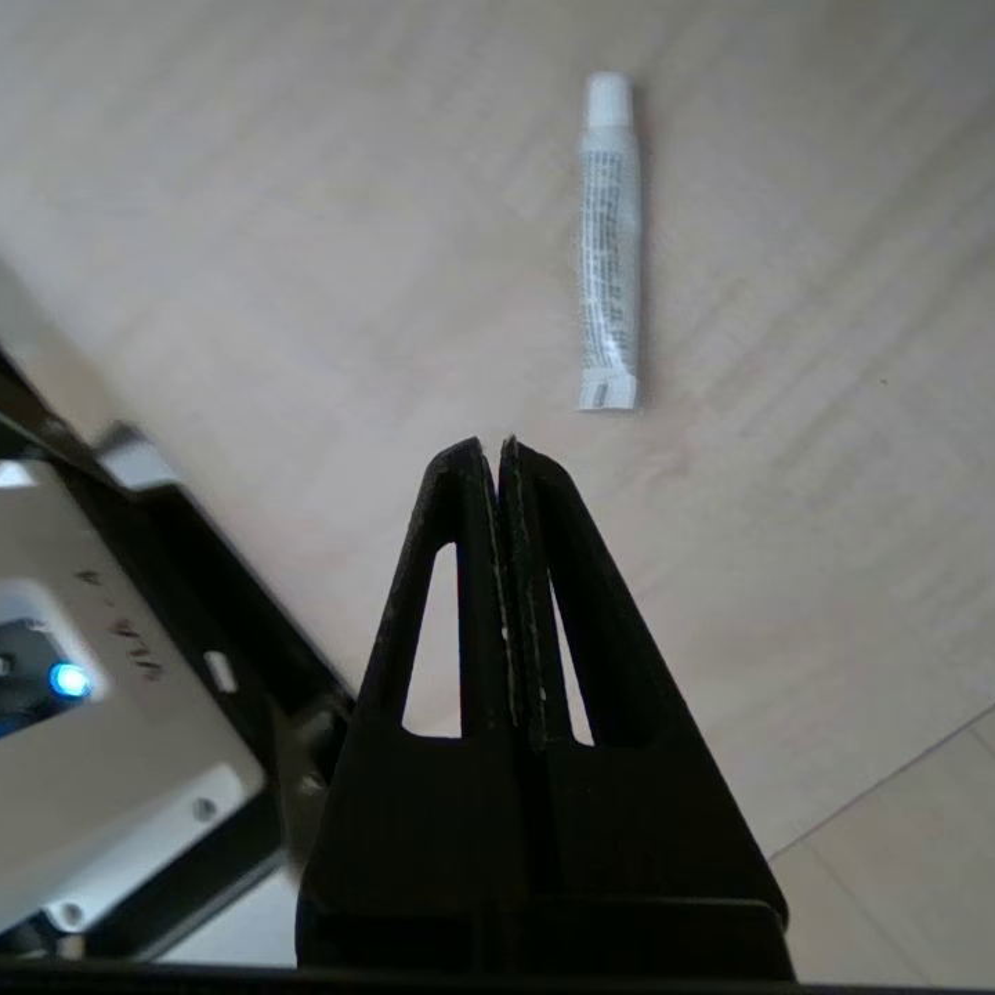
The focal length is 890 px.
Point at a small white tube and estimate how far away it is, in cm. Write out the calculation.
Pixel: (607, 143)
Edges: (607, 408), (613, 74)
Span in the image = sqrt((613 - 607)^2 + (408 - 74)^2) = 334 px
True span ≈ 7.5 cm
Depth = focal length * true span / span in the image = 890 * 7.5 / 334 = 20.0 cm
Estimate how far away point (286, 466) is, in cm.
23.7
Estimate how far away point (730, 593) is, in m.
0.209
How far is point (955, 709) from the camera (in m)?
0.194
